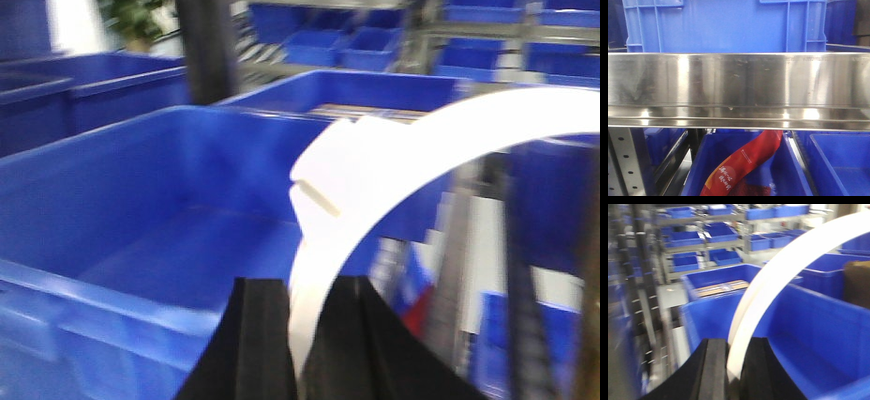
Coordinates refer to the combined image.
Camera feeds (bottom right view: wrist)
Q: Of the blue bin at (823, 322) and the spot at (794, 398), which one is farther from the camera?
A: the blue bin at (823, 322)
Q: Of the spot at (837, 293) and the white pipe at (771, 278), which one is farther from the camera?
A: the spot at (837, 293)
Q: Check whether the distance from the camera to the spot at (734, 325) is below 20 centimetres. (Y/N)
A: Y
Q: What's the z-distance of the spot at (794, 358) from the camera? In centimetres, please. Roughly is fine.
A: around 57 centimetres
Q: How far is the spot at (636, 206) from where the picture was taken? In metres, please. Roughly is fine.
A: around 0.70 metres
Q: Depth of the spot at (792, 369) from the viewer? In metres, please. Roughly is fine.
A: around 0.53 metres
